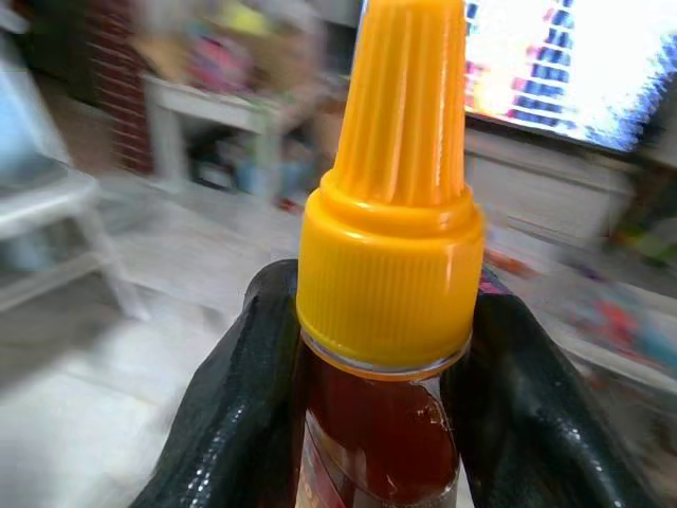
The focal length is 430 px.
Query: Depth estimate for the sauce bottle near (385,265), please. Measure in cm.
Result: 5.8
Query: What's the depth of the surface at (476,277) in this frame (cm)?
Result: 6.4
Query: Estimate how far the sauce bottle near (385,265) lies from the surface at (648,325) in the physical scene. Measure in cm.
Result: 120.9
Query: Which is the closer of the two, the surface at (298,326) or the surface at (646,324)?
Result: surface at (298,326)
